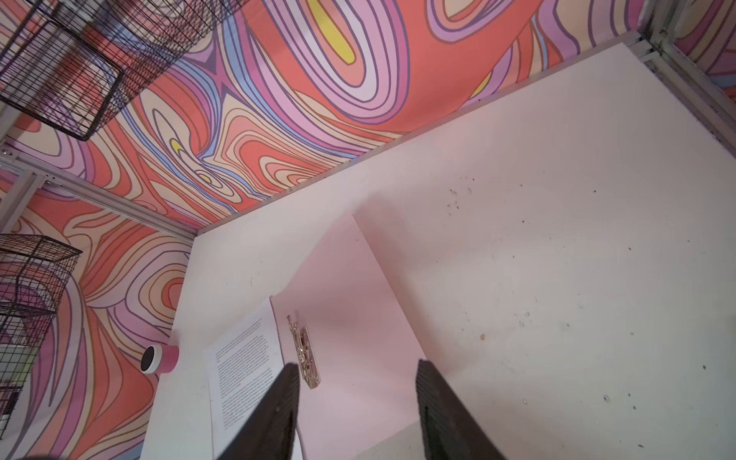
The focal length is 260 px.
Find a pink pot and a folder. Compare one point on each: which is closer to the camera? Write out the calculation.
Pink pot: pixel (159, 358), depth ≈ 63.4 cm
Folder: pixel (350, 302), depth ≈ 47.8 cm
Comparison: 47.8 < 63.4
Answer: folder
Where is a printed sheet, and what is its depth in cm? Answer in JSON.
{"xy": [243, 378], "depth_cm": 53.6}
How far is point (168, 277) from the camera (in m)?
0.81
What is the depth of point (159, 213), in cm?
81.0
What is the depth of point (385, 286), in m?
0.46
